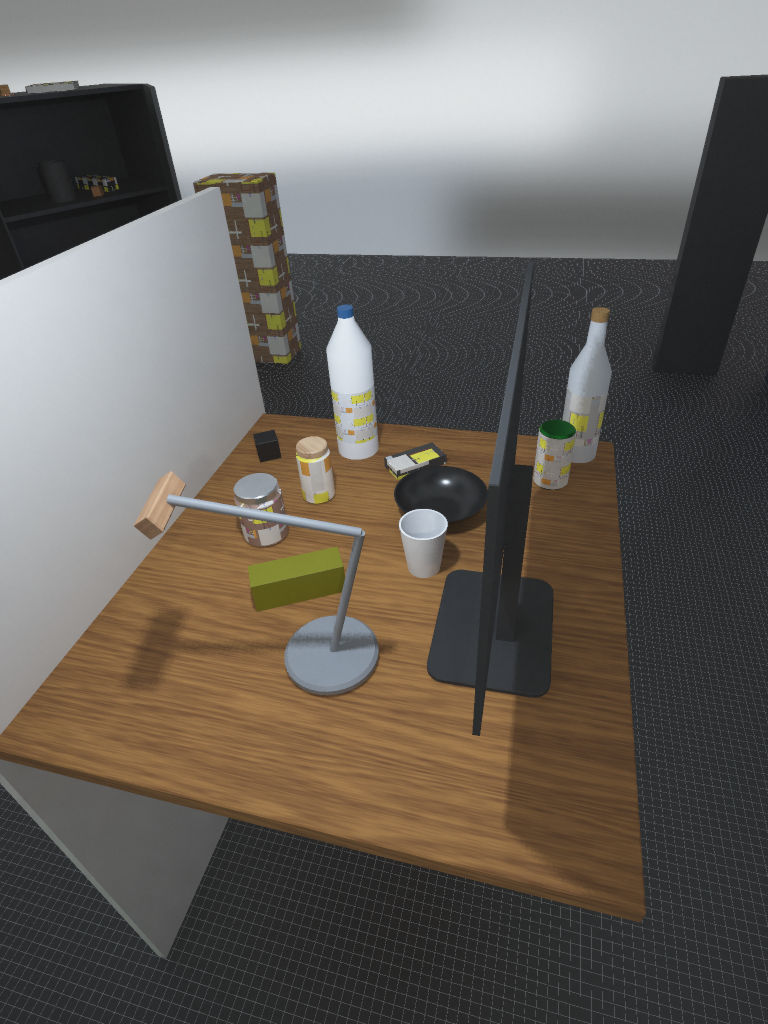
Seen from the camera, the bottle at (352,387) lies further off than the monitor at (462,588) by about 22 centimeters.
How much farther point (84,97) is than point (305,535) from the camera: 98 centimeters.
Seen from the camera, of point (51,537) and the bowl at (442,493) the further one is the bowl at (442,493).
